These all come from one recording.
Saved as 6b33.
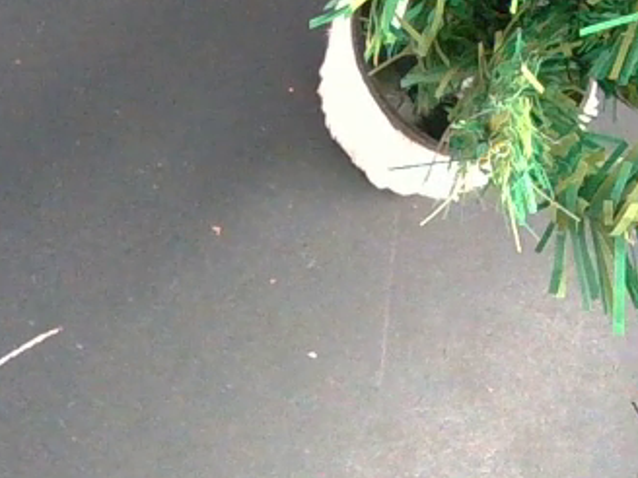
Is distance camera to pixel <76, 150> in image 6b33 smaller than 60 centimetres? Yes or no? yes
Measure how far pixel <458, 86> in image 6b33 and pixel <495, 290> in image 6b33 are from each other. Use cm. Best guess: 15.6 centimetres.
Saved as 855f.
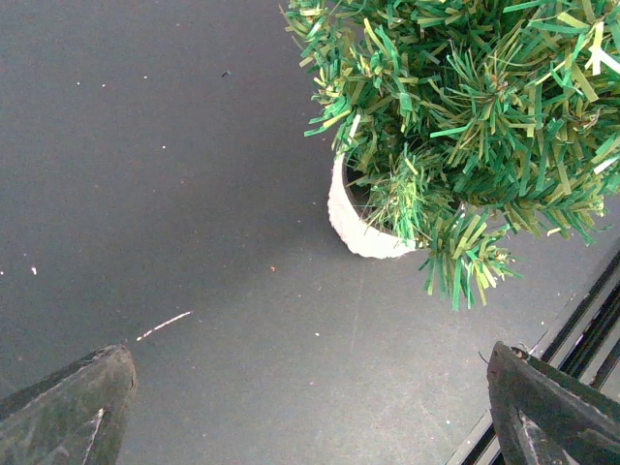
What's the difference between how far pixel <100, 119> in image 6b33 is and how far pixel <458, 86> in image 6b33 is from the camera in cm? 10.8 centimetres behind.
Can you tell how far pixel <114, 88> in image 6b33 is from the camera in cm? Its depth is about 30.7 centimetres.
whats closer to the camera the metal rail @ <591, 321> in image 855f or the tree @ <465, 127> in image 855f The tree is nearer the lens.
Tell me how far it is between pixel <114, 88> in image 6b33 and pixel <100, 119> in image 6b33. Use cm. Roughly 1.4 centimetres in a straight line.
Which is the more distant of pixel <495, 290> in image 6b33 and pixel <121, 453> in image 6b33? Probably pixel <495, 290> in image 6b33.
